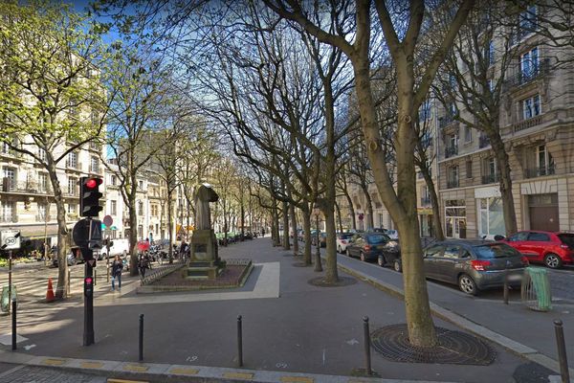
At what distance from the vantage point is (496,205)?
2725cm

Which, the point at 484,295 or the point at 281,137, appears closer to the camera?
the point at 484,295

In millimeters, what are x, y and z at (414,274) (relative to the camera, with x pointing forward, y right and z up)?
(5602, 2149, -1393)

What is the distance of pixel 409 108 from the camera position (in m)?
5.63

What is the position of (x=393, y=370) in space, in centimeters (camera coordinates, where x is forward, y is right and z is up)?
(489, 157, -262)

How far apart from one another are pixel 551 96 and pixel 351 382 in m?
24.9

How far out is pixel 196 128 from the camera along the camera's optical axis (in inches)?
746

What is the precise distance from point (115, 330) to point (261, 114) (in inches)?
484

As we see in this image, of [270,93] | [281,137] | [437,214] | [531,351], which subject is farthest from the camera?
[437,214]

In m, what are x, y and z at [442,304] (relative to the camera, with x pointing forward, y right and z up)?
(8.18, 3.82, -2.79)

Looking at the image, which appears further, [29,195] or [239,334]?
[29,195]

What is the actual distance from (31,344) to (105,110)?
908cm

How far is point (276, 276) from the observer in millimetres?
14289

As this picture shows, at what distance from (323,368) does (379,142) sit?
3.80 metres

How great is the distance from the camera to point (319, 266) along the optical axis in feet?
48.2

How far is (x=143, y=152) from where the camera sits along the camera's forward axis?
20156 millimetres

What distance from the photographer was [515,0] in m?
5.79

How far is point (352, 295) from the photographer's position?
9836 mm

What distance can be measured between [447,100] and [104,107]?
19.1 meters

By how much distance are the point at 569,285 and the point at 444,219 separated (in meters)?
24.8

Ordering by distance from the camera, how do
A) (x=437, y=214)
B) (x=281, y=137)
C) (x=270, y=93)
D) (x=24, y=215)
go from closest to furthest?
(x=270, y=93)
(x=281, y=137)
(x=437, y=214)
(x=24, y=215)

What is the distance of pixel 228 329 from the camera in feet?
23.4

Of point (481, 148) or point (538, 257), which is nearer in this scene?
point (538, 257)
